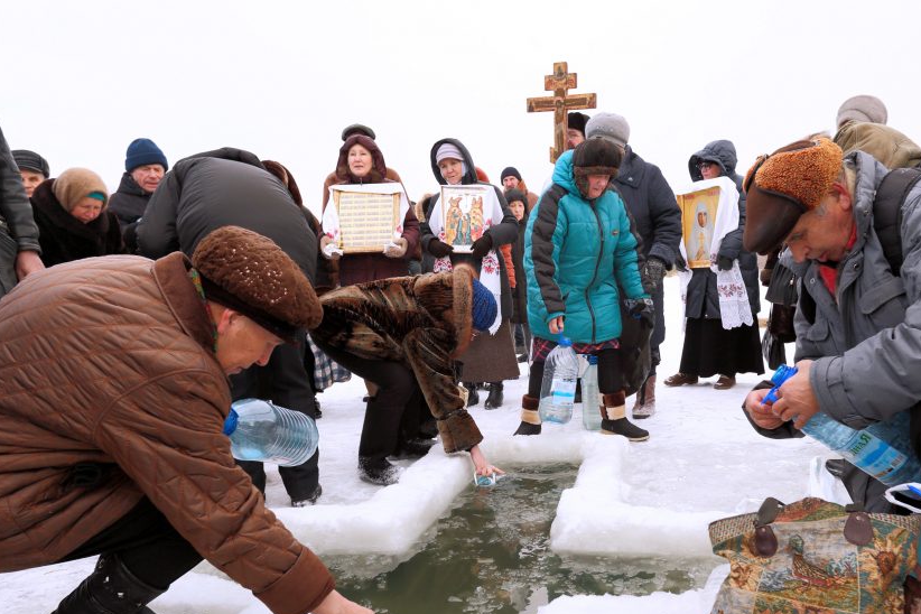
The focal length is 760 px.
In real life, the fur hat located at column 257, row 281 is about 0.26 meters long.
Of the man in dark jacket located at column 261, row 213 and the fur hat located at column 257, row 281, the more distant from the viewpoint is the man in dark jacket.
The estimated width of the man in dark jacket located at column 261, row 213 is 0.55 meters.
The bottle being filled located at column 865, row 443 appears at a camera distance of 1.64 meters.
